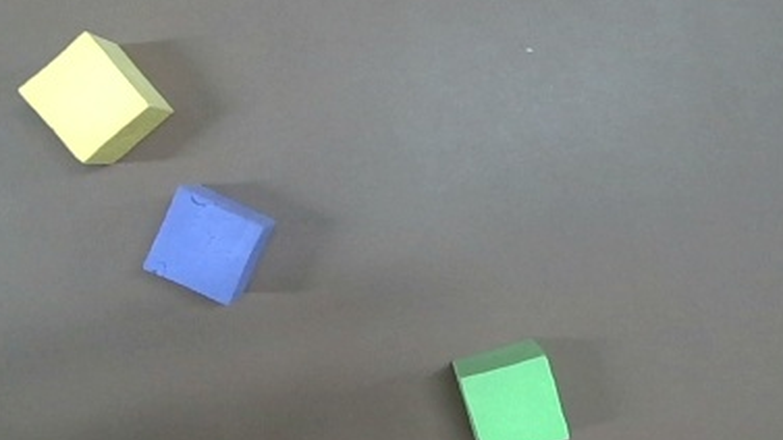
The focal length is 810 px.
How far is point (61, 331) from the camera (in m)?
0.584
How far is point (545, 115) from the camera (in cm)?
57.6
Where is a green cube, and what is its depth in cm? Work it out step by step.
Pixel: (509, 401)
Opposite edges: (467, 413), (557, 387)
Apparent size = sqrt((557 - 467)**2 + (413 - 387)**2) = 94 px
Real size ~ 6.1 cm
Distance from the camera = focal length * real size / apparent size = 810 * 6.1 / 94 = 52.6 cm
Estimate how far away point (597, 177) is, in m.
0.578
